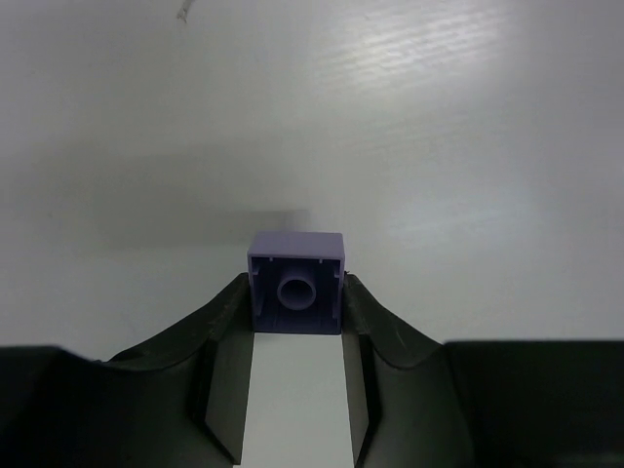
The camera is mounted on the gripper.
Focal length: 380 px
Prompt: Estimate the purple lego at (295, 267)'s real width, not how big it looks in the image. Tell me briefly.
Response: Something like 30 mm.

